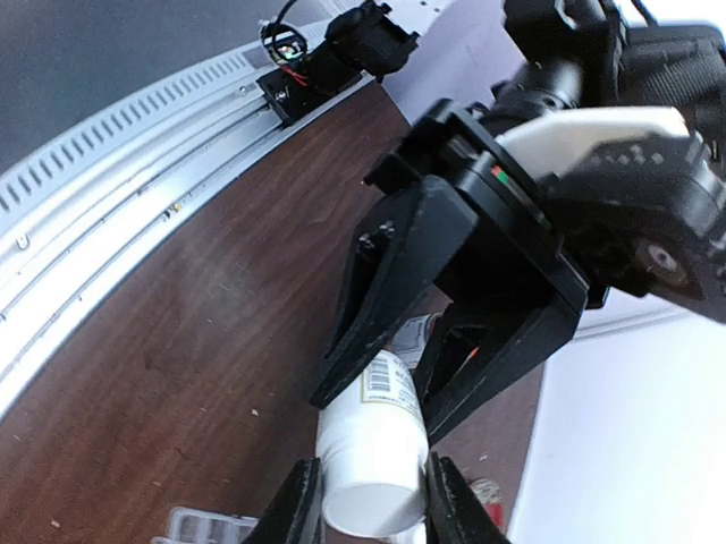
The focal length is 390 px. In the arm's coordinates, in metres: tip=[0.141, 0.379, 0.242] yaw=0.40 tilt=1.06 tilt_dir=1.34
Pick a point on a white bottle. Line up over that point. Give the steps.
White bottle: at (371, 448)
Spot straight below the gripper: (374, 475)
Error right in the image ≈ -0.004 m
Error up in the image ≈ 0.008 m
Image right, in the arm's axes = (cos(yaw), sin(yaw)) = (cos(0.40), sin(0.40)) = (0.921, 0.389)
Image up, in the arm's axes = (-sin(yaw), cos(yaw)) = (-0.389, 0.921)
Move = error right × image right + error up × image up = -0.004 × (0.921, 0.389) + 0.008 × (-0.389, 0.921) = (-0.007, 0.006) m
Goal = tip + move = (0.141, 0.379) + (-0.007, 0.006) = (0.134, 0.385) m
Length of the move = √((-0.007)² + 0.006²) = 0.009 m
Lined up before the move (within 0.02 m)? 0.009 < 0.02, so yes
